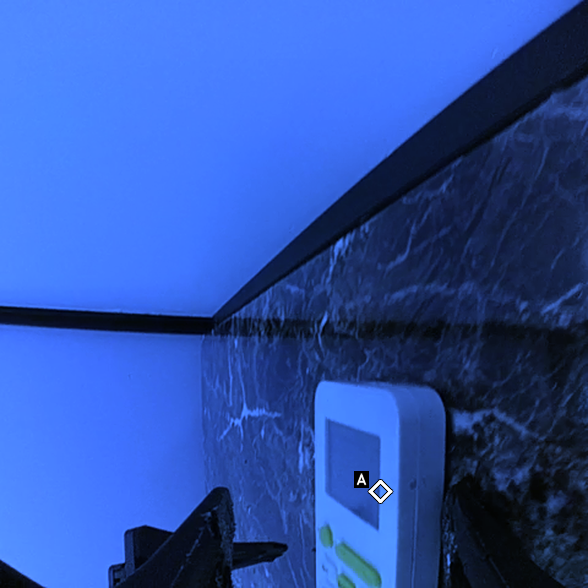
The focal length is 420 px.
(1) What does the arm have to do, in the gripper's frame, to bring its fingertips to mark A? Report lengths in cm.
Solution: Right: 1.1 cm, up: 0.1 cm, forward: 0.5 cm.
